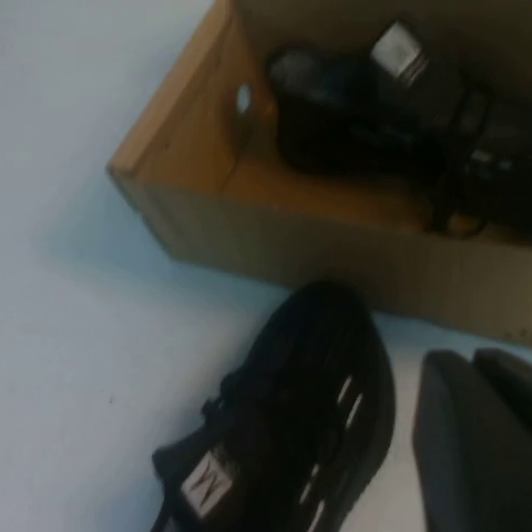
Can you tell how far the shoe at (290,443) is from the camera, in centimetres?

38.9 cm

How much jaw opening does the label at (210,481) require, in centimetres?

2.7 cm

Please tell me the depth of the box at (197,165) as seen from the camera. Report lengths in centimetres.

54.2 cm

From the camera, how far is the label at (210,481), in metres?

0.374 m

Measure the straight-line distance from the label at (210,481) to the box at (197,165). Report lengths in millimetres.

264 mm

